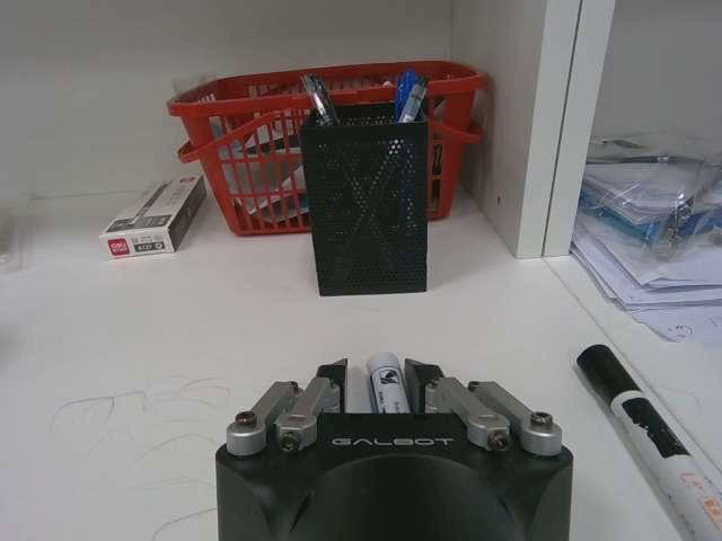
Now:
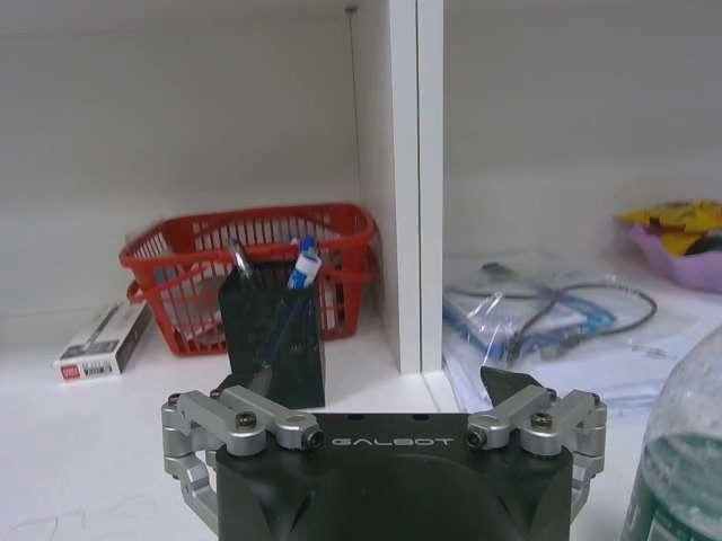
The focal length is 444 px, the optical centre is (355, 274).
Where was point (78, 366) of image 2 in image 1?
[127, 241]
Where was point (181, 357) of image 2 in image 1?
[242, 236]
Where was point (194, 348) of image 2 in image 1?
[258, 226]
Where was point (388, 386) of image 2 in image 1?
[501, 270]
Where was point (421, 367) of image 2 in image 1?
[543, 251]
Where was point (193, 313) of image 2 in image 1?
[257, 181]
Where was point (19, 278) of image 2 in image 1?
[59, 153]
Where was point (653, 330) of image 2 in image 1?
out of view
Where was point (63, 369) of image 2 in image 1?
[111, 243]
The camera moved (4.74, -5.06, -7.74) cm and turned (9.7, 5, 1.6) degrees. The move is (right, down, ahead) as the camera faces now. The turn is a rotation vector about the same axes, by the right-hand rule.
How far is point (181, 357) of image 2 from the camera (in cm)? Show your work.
Match in image 1: (242, 236)
Lens distortion: small
With the camera's turn undone = (242, 236) rotated by (-9.7, -5, -1.6) degrees = (200, 315)
Shift in y = 315 − 357 = -42 px
Pixels from centre = 315 − 274 = 41 px
Depth = (focal length × move down − pixels from centre × move ahead) / shift = (444 × (-5.06) − 41 × (-7.74)) / (-42) = (-2246.64 − (-317.34)) / (-42) = -1929.3 / (-42) = 45.9 cm
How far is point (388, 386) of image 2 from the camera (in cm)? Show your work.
Match in image 1: (501, 270)
Lens distortion: small
With the camera's turn undone = (501, 270) rotated by (-9.7, -5, -1.6) degrees = (461, 341)
Shift in x = 461 − 388 = 73 px
Pixels from centre = 461 − 355 = 106 px
Depth = (focal length × move right − pixels from centre × move ahead) / shift = (444 × 4.74 − 106 × (-7.74)) / 73 = (2104.56 − (-820.44)) / 73 = 2925 / 73 = 40.1 cm
